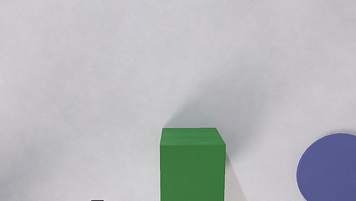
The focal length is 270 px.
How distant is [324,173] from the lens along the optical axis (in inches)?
11.66

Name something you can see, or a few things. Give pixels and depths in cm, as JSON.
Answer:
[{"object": "cube", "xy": [192, 164], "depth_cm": 23.7}, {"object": "coaster", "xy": [328, 169], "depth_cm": 29.5}]

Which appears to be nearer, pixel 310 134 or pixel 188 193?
pixel 188 193

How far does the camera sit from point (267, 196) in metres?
0.304

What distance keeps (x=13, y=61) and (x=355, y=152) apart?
1.216 ft

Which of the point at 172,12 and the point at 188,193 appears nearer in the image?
the point at 188,193

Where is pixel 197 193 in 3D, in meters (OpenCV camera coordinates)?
(0.018, 0.083, 0.241)

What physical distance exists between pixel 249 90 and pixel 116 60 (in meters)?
0.140

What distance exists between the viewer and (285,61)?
28.0 centimetres

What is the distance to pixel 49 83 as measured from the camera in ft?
0.920

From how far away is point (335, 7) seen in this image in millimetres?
272

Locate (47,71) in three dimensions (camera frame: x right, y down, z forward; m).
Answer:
(-0.133, -0.030, 0.278)

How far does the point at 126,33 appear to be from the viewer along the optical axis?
27.4 cm

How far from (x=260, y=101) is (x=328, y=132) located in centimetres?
8.2

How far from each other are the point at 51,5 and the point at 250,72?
0.688 ft

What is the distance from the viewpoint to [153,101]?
28.5 cm

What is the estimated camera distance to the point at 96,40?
0.900ft

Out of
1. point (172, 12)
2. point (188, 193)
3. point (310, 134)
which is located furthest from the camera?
point (310, 134)
